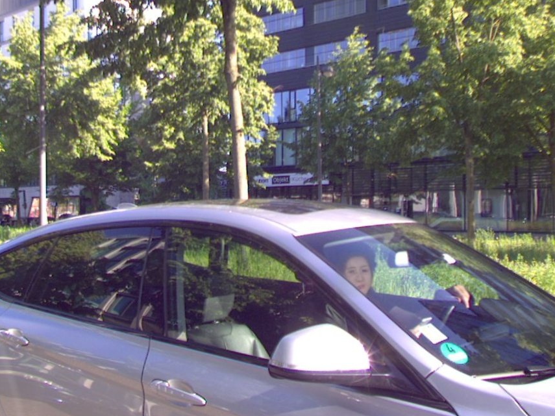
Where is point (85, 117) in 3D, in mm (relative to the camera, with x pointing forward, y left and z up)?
(28945, 8882, 4045)

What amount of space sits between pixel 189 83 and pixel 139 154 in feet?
75.5

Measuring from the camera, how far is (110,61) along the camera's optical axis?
1138cm

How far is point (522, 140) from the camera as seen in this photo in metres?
28.5

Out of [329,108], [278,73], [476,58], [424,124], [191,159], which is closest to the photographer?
[476,58]

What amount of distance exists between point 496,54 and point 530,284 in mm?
16396

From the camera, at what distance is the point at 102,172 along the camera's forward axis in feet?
140

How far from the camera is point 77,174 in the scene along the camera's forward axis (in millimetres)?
43428

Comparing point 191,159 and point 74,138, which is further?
point 191,159

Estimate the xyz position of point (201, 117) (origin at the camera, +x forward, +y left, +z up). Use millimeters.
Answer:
(25593, 3072, 3511)

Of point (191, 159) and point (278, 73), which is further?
point (278, 73)

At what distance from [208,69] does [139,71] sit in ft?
40.4

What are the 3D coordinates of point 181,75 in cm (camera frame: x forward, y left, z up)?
(2529, 384, 509)

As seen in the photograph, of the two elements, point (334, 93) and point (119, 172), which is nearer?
point (334, 93)

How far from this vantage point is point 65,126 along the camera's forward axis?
2944 centimetres

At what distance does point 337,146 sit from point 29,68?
15995 mm

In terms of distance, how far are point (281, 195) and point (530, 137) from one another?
28.9 metres

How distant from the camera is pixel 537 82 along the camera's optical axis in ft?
60.8

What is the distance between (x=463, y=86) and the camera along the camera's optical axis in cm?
1925

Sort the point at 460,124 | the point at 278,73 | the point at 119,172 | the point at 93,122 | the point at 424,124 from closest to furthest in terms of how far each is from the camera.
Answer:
the point at 460,124
the point at 424,124
the point at 93,122
the point at 119,172
the point at 278,73

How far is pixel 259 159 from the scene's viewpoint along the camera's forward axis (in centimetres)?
3876

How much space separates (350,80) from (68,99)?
14.1 metres

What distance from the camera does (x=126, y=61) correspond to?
459 inches
